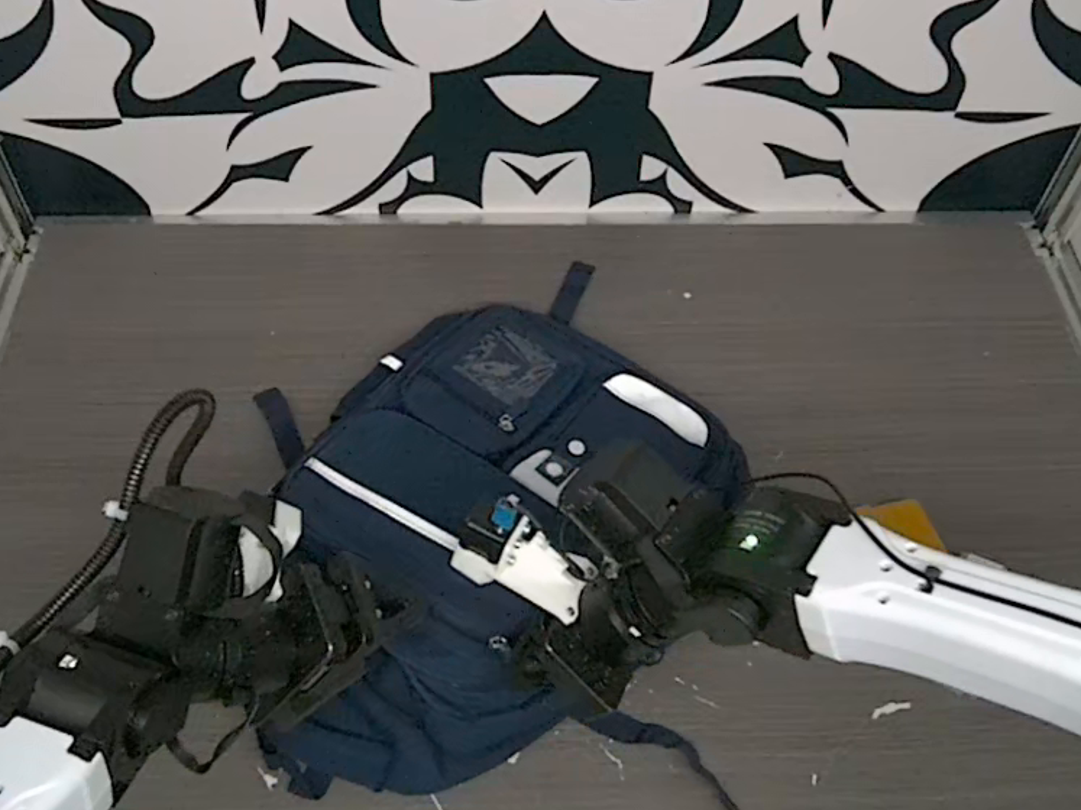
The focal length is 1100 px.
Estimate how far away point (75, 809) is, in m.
0.526
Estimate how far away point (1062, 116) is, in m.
1.194
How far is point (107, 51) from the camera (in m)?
1.115
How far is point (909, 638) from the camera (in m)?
0.534
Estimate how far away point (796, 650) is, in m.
0.587
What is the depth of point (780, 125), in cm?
120.2
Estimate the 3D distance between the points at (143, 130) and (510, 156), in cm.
40.2
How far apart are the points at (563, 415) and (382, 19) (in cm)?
43.8
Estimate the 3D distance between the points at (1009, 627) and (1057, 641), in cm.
2.0
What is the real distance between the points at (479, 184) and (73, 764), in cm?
84.4
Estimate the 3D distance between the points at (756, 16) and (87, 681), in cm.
87.5
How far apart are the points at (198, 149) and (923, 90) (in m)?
0.785
